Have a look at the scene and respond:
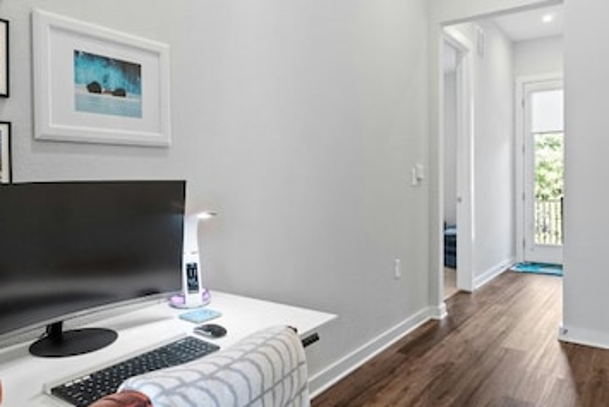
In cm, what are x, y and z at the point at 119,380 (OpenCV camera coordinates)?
(-43, 41, 110)

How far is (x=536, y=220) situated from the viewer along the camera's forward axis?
19.7 ft

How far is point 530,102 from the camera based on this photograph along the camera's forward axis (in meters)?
5.91

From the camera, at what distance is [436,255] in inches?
149

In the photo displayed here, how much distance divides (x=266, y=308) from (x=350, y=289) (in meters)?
1.23

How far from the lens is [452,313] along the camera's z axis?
3990 mm

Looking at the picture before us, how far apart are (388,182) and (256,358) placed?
8.68ft

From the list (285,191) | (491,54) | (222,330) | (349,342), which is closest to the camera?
(222,330)

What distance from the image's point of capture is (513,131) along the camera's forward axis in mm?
5981

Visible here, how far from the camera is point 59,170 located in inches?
58.1

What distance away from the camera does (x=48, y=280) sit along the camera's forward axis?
127 centimetres

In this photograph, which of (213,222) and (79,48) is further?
(213,222)

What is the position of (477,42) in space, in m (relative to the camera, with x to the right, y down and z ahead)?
(1.80, -1.68, 4.78)

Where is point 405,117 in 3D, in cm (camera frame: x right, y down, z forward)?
(75, -64, 342)

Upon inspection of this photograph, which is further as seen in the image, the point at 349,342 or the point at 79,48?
the point at 349,342

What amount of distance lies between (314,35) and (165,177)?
125cm

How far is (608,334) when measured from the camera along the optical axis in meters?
3.16

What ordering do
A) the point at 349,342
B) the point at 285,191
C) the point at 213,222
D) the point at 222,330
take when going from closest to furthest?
the point at 222,330 → the point at 213,222 → the point at 285,191 → the point at 349,342

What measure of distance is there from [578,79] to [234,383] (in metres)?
3.42

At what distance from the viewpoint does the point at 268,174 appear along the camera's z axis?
225cm

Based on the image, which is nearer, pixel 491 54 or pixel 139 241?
pixel 139 241

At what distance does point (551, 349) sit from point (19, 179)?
3.24 m

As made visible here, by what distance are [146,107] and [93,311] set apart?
0.74 metres
